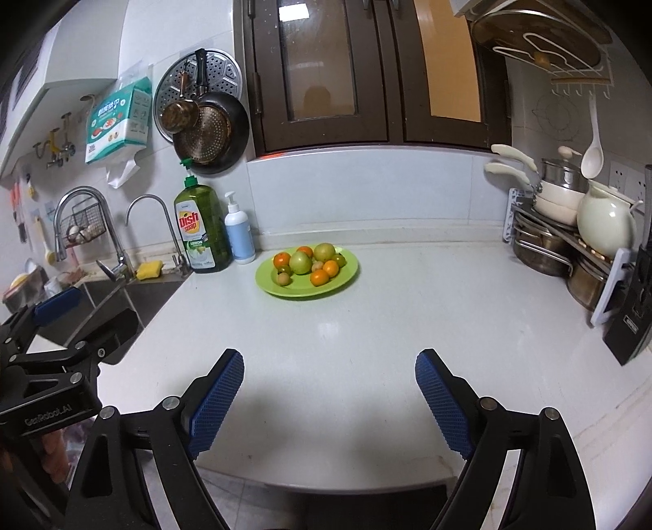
the spot at (x=297, y=137) vs the spot at (x=217, y=345) depth delta: 22.1 cm
sensor-to-spot at (x=258, y=243) distance: 67.9 cm
the spot at (x=217, y=345) distance from the spot at (x=297, y=137): 54.8 cm
direct distance the spot at (x=258, y=243)–the spot at (x=288, y=141): 29.8 cm
spatial distance the spot at (x=192, y=325) to the spot at (x=338, y=456): 35.7 cm
nearer item, the spot at (x=192, y=325) vs the spot at (x=288, y=141): the spot at (x=192, y=325)
